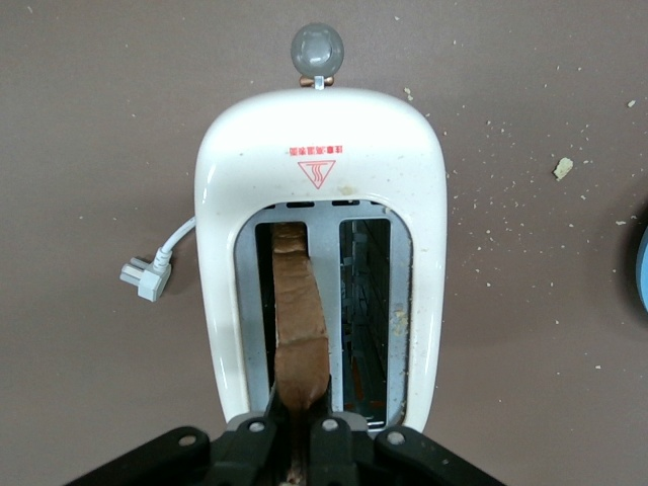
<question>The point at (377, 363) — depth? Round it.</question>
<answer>9 inches</answer>
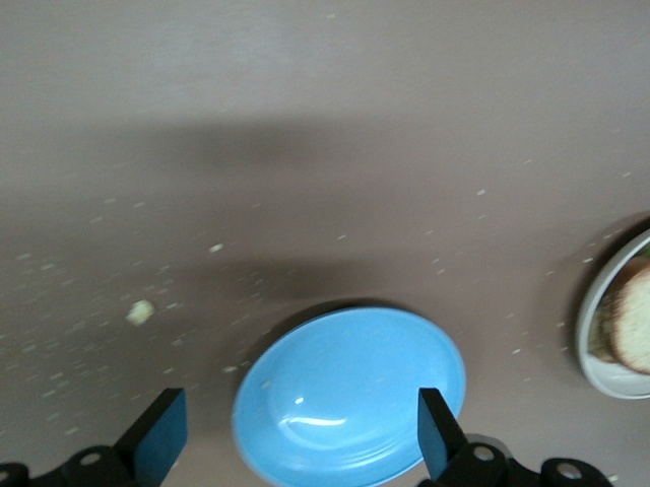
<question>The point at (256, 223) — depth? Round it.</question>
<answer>11 inches</answer>
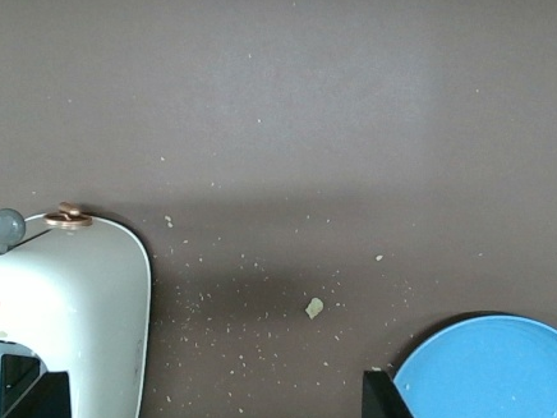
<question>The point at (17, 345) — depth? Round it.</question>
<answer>12 inches</answer>
